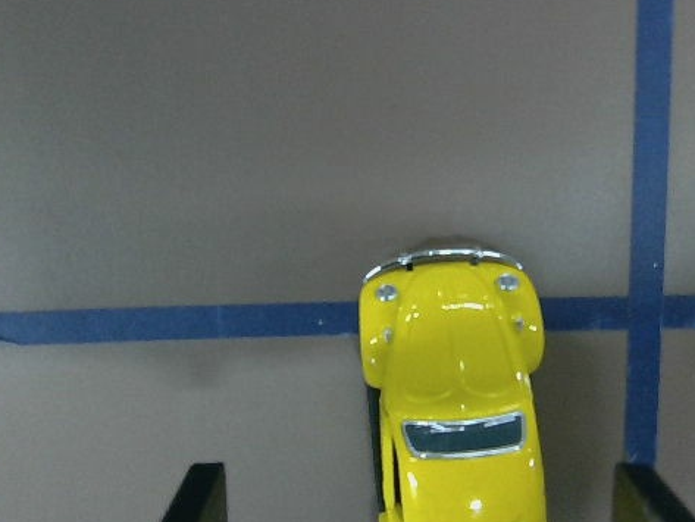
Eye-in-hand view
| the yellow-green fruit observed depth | no yellow-green fruit in this image |
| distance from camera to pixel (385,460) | 0.171 m |
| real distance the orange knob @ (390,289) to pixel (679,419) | no orange knob visible |
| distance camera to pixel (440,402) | 0.162 m |
